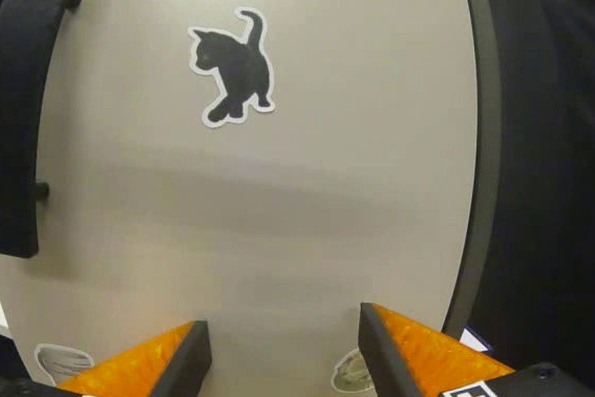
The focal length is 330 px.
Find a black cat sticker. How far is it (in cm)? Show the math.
Location: (232, 60)
Edges: (196, 72), (269, 61)
Apparent span = √((269 − 196)² + (72 − 61)²) = 74 px
Physical span ≈ 3.2 cm
Distance from the camera = focal length × physical span ÷ apparent span = 330 × 3.2 ÷ 74 = 14.3 cm
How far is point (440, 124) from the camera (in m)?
0.149
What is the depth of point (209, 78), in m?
0.137
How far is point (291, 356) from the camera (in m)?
0.152
